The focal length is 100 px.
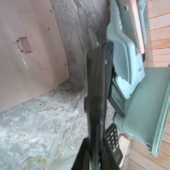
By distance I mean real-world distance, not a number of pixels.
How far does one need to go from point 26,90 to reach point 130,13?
202mm

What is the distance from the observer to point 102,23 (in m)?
0.22

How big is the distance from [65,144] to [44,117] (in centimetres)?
8.1

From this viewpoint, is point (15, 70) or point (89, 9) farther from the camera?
point (89, 9)

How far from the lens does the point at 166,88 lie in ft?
0.87

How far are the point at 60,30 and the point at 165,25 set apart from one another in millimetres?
565

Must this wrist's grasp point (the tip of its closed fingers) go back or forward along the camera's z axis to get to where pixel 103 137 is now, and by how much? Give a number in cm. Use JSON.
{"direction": "back", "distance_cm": 1.9}

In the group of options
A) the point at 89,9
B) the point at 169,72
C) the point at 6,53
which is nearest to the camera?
the point at 6,53

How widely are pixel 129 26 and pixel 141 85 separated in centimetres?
21.3

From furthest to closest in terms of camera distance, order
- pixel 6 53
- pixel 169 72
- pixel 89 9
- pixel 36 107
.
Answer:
1. pixel 169 72
2. pixel 89 9
3. pixel 36 107
4. pixel 6 53

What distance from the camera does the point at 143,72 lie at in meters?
0.30

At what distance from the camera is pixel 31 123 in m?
0.15

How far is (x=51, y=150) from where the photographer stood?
0.19 m

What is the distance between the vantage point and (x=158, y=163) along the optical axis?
54.2 cm

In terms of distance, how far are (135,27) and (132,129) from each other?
0.26 metres

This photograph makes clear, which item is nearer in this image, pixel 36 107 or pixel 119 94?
pixel 36 107

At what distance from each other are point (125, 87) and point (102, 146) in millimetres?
227

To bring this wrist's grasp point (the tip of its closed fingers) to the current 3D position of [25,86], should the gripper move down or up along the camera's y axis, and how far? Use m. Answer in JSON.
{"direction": "up", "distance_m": 0.050}

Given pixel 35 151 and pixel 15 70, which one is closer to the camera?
pixel 15 70

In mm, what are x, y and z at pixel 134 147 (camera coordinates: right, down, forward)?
(362, 428, 648)

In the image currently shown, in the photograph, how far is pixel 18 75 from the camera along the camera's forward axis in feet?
0.38

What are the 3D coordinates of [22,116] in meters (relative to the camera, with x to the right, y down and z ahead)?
(-0.088, 0.043, 0.146)

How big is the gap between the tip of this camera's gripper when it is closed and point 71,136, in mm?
138

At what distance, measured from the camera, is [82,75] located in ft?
0.68

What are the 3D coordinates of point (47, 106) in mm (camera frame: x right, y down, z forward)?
(-62, 34, 168)

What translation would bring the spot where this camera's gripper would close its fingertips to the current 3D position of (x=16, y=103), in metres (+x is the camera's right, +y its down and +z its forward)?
(-0.091, -0.031, 0.028)

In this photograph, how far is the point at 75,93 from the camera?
0.20m
